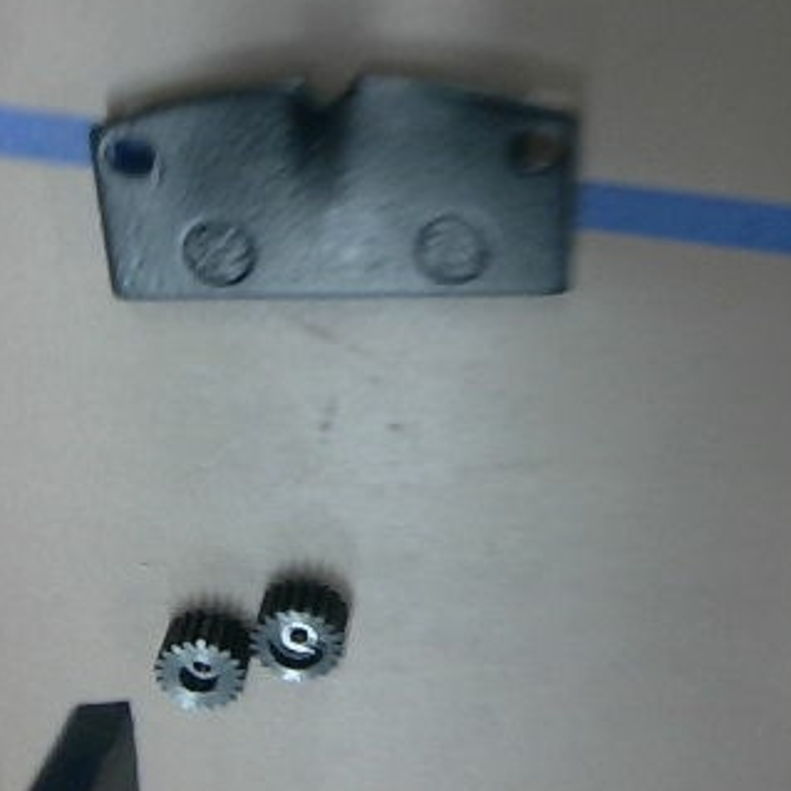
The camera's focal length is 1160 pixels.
> I need the length of the flat black plate located at (335, 184). [m] Answer in JSON.
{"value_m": 0.080}
